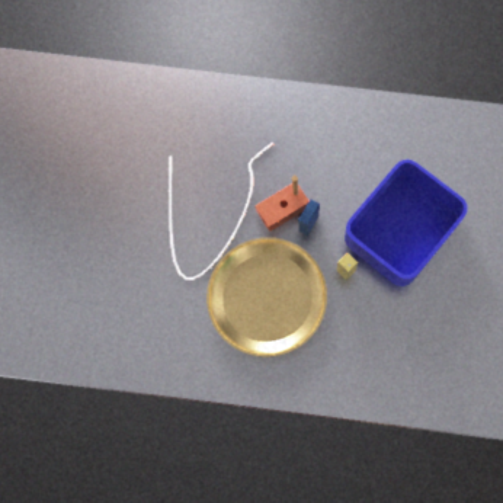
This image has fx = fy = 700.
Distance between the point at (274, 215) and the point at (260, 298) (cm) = 12.5
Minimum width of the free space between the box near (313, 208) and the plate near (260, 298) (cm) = 2.4
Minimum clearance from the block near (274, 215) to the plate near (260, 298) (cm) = 1.4
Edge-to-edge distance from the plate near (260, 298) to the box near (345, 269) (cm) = 2.2
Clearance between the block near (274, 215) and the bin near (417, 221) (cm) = 6.7
